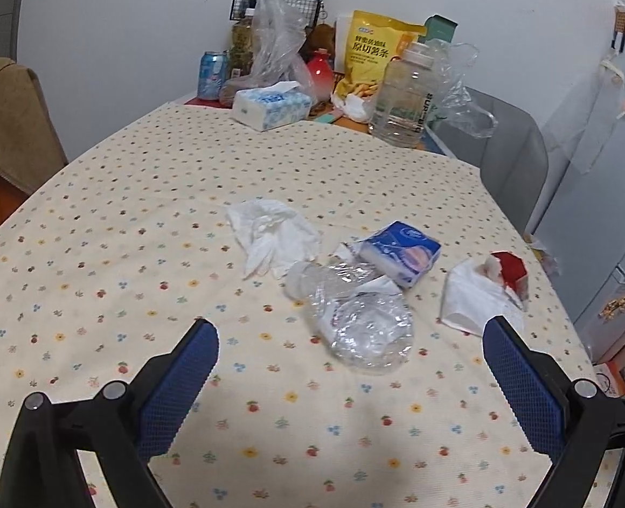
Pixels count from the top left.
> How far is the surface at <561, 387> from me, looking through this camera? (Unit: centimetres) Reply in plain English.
Looks like 6.1 cm.
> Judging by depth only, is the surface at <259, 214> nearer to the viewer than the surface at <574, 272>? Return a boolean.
true
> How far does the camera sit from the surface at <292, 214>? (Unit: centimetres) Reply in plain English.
Somewhere near 29.2 cm.
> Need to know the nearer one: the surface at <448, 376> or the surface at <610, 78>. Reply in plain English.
The surface at <448, 376> is closer to the camera.
